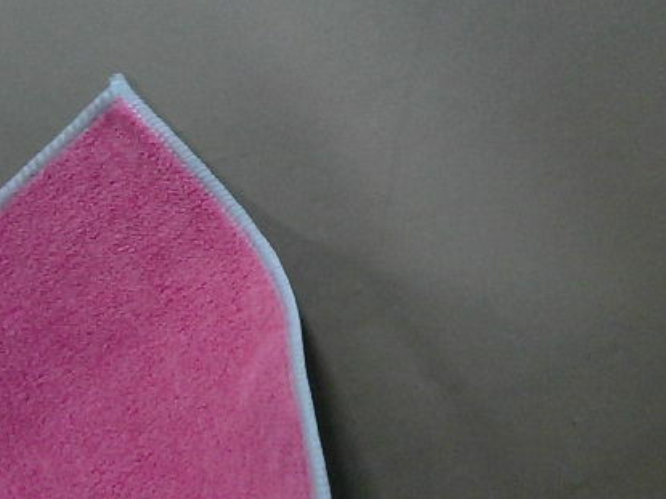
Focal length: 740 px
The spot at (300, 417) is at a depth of 24.7 cm.
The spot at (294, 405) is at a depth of 25.0 cm.
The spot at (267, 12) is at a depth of 27.8 cm.
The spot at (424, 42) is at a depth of 27.5 cm.
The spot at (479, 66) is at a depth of 27.4 cm.
